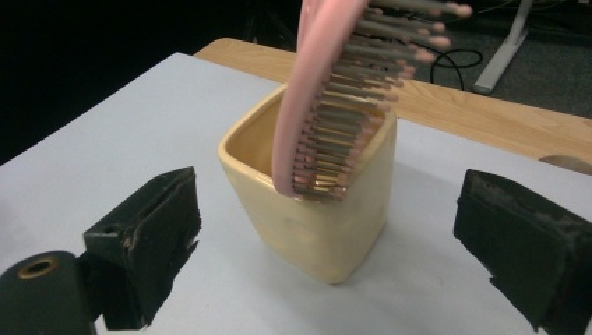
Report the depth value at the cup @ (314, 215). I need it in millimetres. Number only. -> 143
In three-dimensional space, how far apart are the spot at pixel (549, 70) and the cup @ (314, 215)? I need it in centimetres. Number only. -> 152.2
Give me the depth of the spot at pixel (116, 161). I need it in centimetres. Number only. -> 35.4
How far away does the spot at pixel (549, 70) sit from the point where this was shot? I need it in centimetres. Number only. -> 120.7
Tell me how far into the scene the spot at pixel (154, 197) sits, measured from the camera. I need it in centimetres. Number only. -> 7.2
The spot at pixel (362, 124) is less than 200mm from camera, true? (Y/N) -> Y
